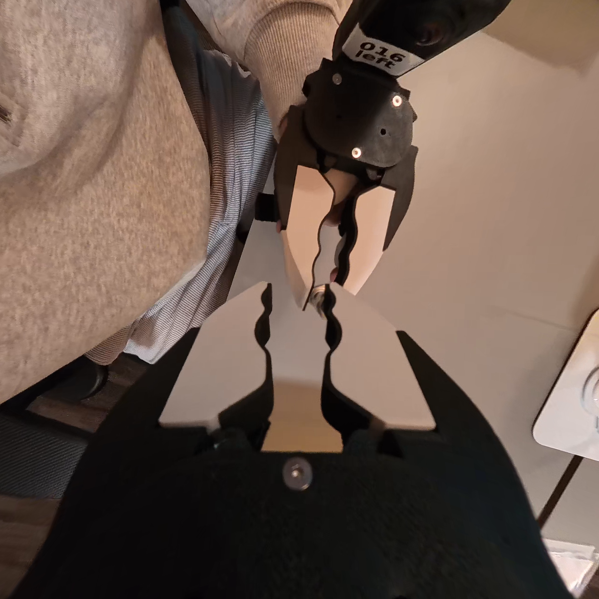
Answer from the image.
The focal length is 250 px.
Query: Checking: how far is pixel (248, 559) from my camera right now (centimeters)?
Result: 4.0 cm.
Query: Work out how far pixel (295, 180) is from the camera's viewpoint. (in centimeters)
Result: 15.9 cm.
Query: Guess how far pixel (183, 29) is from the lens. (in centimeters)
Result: 28.6 cm.
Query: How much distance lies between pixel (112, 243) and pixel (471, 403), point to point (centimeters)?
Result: 26.1 cm.
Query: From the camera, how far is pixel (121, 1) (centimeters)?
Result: 17.3 cm.
